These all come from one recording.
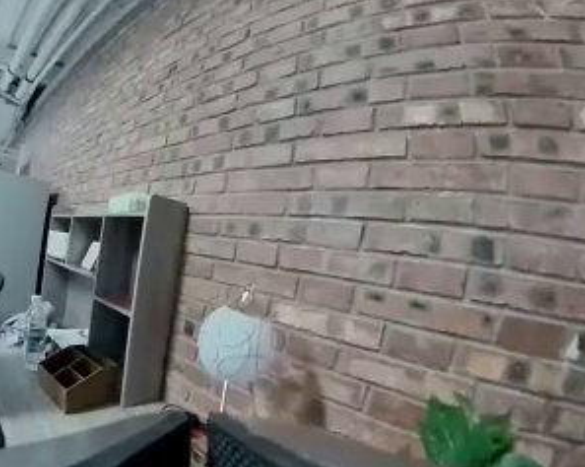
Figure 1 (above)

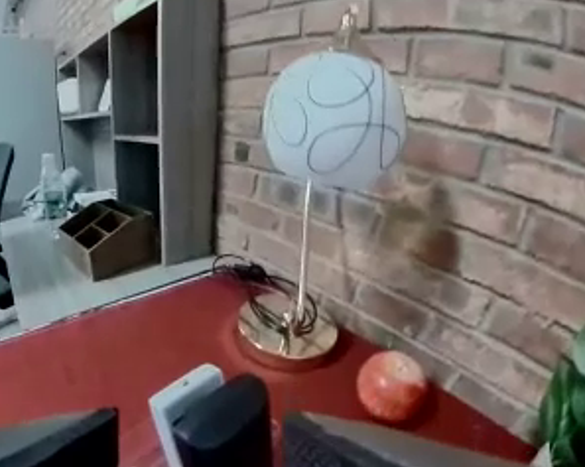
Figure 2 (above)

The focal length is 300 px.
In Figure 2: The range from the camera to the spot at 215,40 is 55.6 centimeters.
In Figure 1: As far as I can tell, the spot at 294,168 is 68.7 centimeters from the camera.
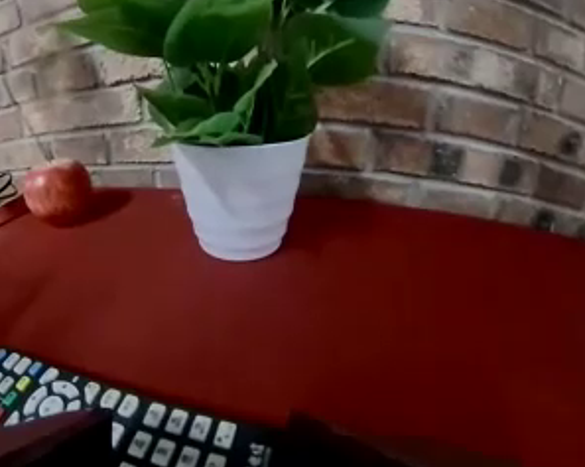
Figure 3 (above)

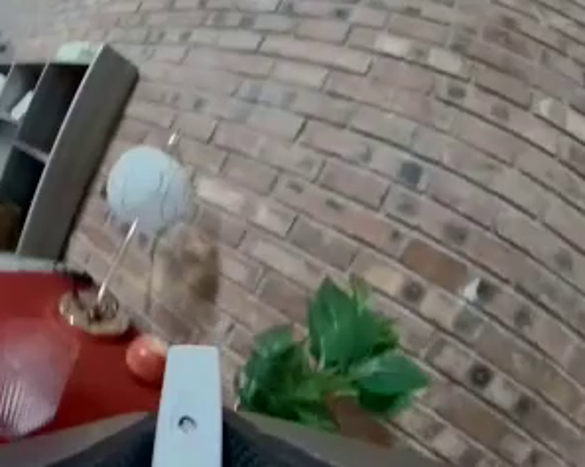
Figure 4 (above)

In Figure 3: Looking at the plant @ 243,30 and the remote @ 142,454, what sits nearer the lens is the remote.
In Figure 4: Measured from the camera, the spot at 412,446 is 45.2 centimeters away.
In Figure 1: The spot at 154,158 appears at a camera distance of 97.5 centimeters.
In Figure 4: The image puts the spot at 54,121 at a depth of 71.8 centimeters.
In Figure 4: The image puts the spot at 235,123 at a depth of 61.4 centimeters.
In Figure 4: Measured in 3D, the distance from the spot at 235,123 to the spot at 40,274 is 56.6 centimeters.
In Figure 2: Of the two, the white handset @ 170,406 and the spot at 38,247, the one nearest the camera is the white handset @ 170,406.
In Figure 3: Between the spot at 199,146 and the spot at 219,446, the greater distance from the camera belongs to the spot at 199,146.
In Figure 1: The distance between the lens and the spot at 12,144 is 269.6 centimeters.
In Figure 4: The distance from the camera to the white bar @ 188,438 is 7.3 centimeters.
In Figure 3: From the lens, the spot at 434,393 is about 15.7 centimeters away.
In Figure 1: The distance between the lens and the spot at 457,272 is 50.0 centimeters.
